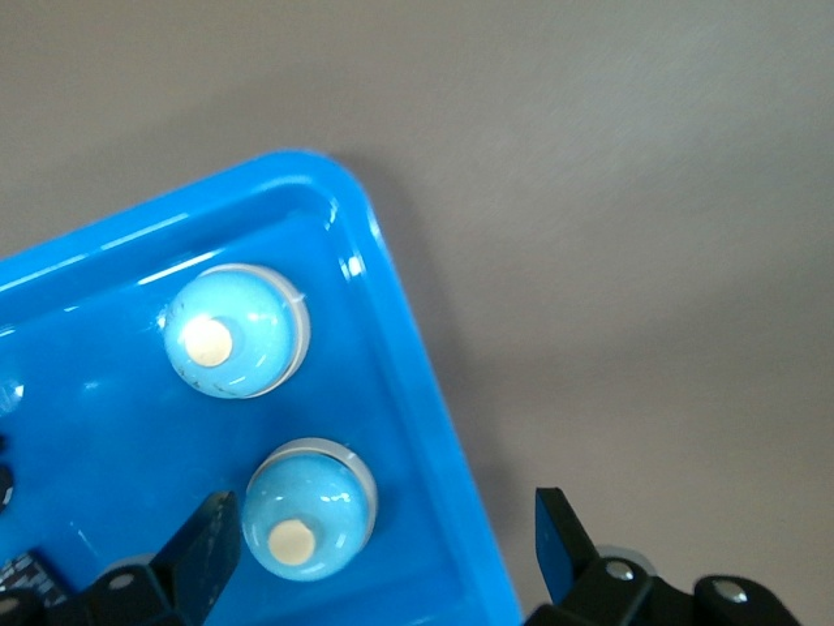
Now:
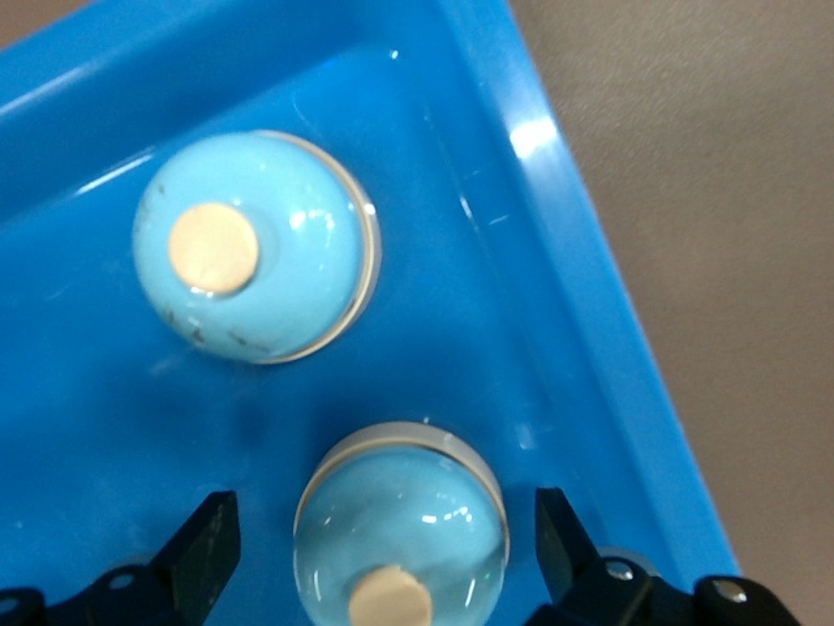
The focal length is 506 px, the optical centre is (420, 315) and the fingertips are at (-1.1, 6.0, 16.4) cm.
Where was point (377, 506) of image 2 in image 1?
[293, 486]
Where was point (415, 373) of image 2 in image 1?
[326, 407]
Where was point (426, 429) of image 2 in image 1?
[328, 443]
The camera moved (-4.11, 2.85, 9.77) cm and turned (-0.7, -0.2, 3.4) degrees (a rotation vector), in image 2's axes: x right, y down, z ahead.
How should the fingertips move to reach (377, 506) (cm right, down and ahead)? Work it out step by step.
Match in image 1: (293, 486)
Lens distortion: small
With the camera's turn undone = (293, 486) rotated by (0.7, 0.2, -3.4) degrees = (306, 486)
Disparity in x = 306 - 377 = -71 px
Pixels from centre = 306 - 420 = -114 px
Depth = (focal length · move right - pixels from centre · move ahead) / disparity = (506 · (-4.11) - (-114) · 9.77) / (-71) = (-2079.66 - (-1113.78)) / (-71) = -965.88 / (-71) = 13.6 cm
Right of the camera = (x - centre x) · depth / focal length = (377 - 420) · 13.6 / 506 = -1.2 cm
Down from the camera = (y - centre y) · depth / focal length = (506 - 315) · 13.6 / 506 = 5.1 cm
From the fingertips = (right, down, depth) - fingertips = (-1.2, 5.1, 13.6) - (-1.1, 6.0, 16.4) = (-0.1, -0.9, -2.8) cm
Would the fingertips close on that exact spot? maybe
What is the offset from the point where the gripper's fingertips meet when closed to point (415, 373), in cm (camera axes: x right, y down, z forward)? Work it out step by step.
Match in image 1: (326, 407)
Lens distortion: small
With the camera's turn undone = (326, 407) rotated by (0.7, 0.2, -3.4) degrees = (333, 406)
Disparity in x = 333 - 415 = -82 px
Pixels from centre = 333 - 420 = -87 px
Depth = (focal length · move right - pixels from centre · move ahead) / disparity = (506 · (-4.11) - (-87) · 9.77) / (-82) = (-2079.66 - (-849.99)) / (-82) = -1229.67 / (-82) = 15.0 cm
Right of the camera = (x - centre x) · depth / focal length = (415 - 420) · 15.0 / 506 = -0.1 cm
Down from the camera = (y - centre y) · depth / focal length = (373 - 315) · 15.0 / 506 = 1.7 cm
From the fingertips = (right, down, depth) - fingertips = (-0.1, 1.7, 15.0) - (-1.1, 6.0, 16.4) = (1.0, -4.3, -1.4) cm
Would the fingertips close on that exact spot? no
